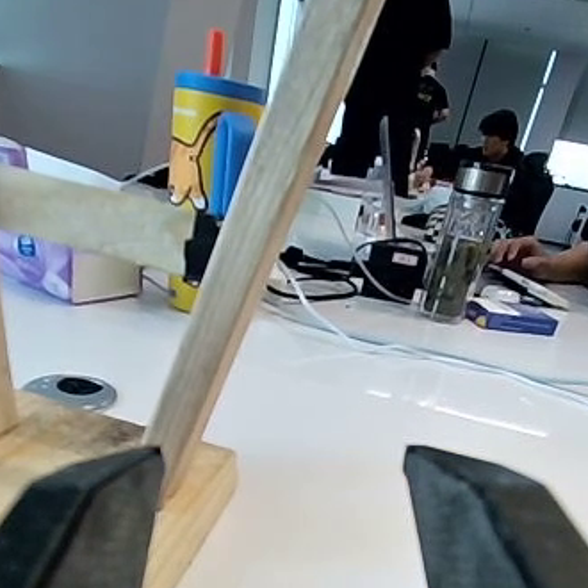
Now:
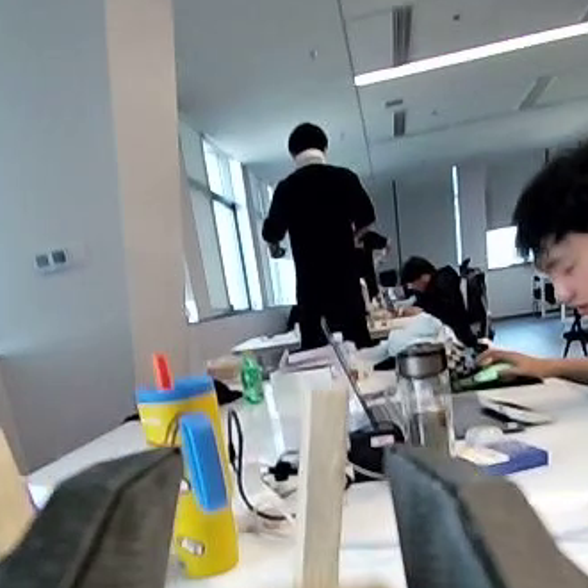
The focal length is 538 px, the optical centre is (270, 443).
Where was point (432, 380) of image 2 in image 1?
[483, 202]
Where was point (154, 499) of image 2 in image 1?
on the gripper
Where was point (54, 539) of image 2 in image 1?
on the gripper
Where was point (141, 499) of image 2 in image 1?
on the gripper
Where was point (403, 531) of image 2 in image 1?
on the gripper
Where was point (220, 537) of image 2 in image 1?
hidden
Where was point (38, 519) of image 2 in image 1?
on the gripper
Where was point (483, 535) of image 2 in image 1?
on the gripper
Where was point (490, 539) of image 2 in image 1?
on the gripper
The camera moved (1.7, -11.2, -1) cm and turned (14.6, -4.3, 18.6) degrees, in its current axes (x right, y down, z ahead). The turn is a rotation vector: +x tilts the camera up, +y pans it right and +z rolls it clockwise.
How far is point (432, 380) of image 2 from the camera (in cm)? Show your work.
Match in image 1: (483, 202)
Lens distortion: small
Without the rotation = (483, 202) rotated by (-14.6, 4.3, -18.6) degrees = (447, 290)
Parallax in y = 290 − 380 = -90 px
Pixels from centre = 290 − 443 = -153 px
Depth = (focal length × move down − pixels from centre × move ahead) / parallax = (538 × (-11.2) − (-153) × (-1)) / (-90) = (-6025.6 − 153) / (-90) = -6178.6 / (-90) = 68.7 cm
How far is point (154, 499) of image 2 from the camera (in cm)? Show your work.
Match in image 1: it moves with the camera, so can't triangulate
Depth by eye ≈ 8.4 cm
